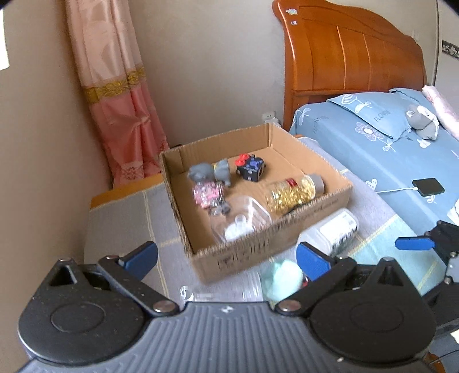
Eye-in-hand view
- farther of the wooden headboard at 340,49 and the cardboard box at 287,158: the wooden headboard
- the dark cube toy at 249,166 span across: 2 inches
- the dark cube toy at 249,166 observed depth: 15 inches
